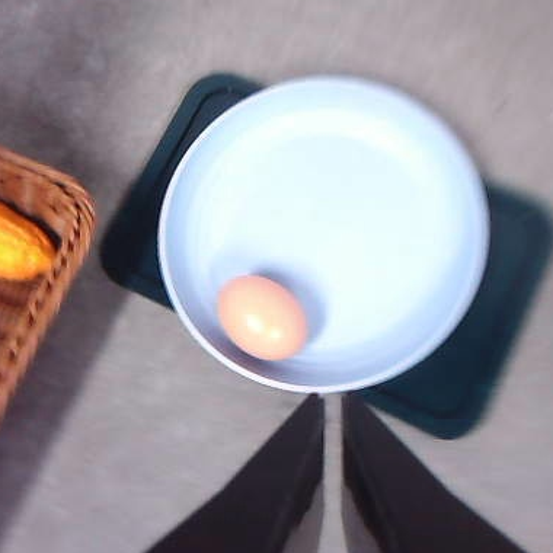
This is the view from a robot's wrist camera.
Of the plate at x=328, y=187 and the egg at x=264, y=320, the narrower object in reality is the egg.
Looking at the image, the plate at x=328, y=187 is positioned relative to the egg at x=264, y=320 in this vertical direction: up.
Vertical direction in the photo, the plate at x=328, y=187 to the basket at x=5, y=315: down.
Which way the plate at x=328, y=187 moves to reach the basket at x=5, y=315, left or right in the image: left.
